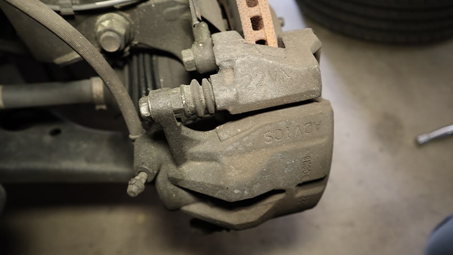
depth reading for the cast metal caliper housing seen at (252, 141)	381 mm
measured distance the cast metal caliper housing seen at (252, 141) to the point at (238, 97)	35 mm
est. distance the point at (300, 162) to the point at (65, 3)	226 mm
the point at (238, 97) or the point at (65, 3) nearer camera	the point at (238, 97)
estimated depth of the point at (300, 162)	395 mm
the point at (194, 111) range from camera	371 mm
